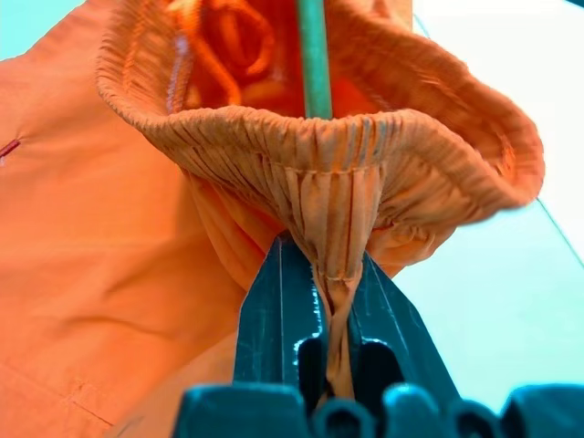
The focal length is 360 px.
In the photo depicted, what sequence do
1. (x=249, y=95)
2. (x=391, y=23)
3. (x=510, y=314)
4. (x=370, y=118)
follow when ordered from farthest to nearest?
(x=510, y=314) → (x=249, y=95) → (x=391, y=23) → (x=370, y=118)

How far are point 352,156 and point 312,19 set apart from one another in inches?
1.76

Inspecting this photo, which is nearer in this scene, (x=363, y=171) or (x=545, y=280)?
(x=363, y=171)

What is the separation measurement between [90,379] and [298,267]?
5.40 inches

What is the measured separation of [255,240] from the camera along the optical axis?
0.376ft

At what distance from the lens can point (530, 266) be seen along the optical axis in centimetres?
25.0

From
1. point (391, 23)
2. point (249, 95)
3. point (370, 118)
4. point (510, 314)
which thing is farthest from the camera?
point (510, 314)

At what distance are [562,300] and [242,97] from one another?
0.25 meters

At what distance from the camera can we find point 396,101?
0.11 m

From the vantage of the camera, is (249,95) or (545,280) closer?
(249,95)

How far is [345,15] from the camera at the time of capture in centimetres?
10.3

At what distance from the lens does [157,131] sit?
7.5 cm

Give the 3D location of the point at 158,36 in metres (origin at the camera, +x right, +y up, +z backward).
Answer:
(-0.042, 0.057, -0.114)

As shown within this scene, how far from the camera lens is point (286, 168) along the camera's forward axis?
0.203 ft

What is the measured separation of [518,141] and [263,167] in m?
0.06

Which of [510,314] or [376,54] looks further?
[510,314]

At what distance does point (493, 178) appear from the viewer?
2.73 inches

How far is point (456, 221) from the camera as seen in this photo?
0.08m

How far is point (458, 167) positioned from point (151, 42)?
0.323ft

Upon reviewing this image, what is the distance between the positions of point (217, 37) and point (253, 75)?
0.02 metres

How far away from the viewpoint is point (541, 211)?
27.5cm

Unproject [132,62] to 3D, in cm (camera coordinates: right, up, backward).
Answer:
(-4.7, 4.6, -10.7)

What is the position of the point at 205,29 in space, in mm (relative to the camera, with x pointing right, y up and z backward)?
(-29, 64, -122)
